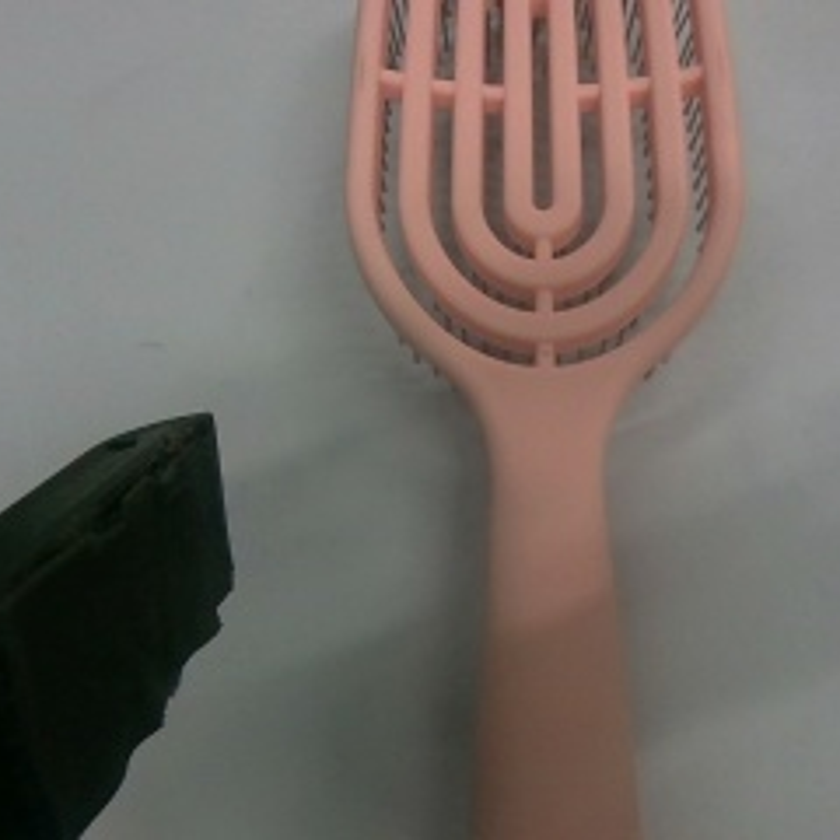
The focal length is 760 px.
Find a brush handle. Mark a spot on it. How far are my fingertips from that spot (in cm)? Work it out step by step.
Where the fingertips would meet: pixel (583, 471), depth: about 11.4 cm
Brush handle: pixel (558, 761), depth: about 11.4 cm
Ahead = object depth - fingertip depth = 11.4 - 11.4 = 0.0 cm
Right of the fingertips: about -0.4 cm
Down from the fingertips: about 4.4 cm
Distance = sqrt(ahead^2 + right^2 + down^2) = sqrt(0.0^2 + (-0.4)^2 + 4.4^2) = 4.4 cm
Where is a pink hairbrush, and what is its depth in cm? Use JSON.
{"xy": [547, 201], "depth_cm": 14.3}
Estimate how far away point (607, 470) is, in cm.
15.7
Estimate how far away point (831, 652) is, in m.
0.144
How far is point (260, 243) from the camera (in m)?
0.178
